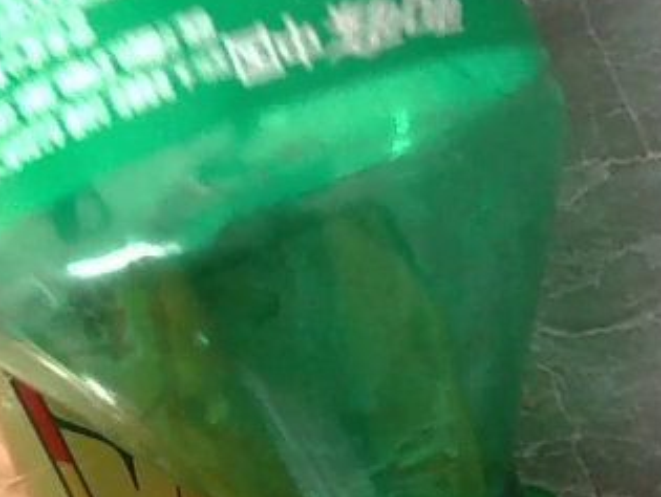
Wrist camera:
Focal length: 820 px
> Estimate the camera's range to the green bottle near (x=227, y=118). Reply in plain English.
The scene depth at the green bottle near (x=227, y=118) is 61 mm.
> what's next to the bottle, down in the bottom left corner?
a yellowish thing with red and black markings
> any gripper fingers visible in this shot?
no, none visible
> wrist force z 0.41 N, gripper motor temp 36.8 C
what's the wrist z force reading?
0.41 N
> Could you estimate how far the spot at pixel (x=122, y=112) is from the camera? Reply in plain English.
From the lens, the spot at pixel (x=122, y=112) is about 62 mm away.
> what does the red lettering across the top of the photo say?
lettering's white, not red, and too blurry to read
